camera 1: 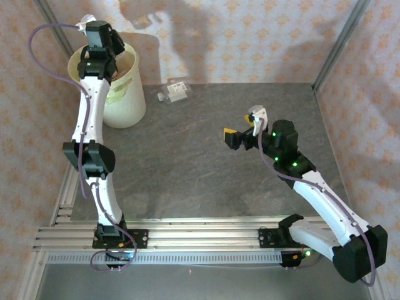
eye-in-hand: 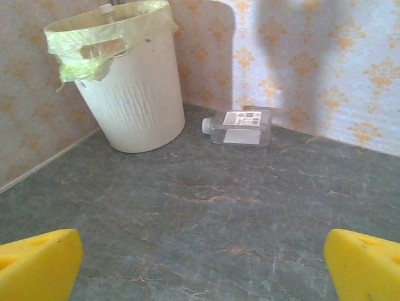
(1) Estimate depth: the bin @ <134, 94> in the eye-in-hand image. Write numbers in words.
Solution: fifty-one centimetres
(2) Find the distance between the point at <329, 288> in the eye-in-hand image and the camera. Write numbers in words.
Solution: thirty-two centimetres
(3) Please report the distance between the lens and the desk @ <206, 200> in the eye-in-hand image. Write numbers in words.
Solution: forty-seven centimetres
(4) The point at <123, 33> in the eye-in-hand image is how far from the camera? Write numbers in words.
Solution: forty-three centimetres
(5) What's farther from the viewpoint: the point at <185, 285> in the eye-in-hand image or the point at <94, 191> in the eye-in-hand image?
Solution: the point at <94, 191> in the eye-in-hand image
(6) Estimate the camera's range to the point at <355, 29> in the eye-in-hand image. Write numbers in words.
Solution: forty-two centimetres
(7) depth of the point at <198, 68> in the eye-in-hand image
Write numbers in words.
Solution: seventy centimetres
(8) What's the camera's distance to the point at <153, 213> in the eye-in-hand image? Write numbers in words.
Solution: forty-six centimetres
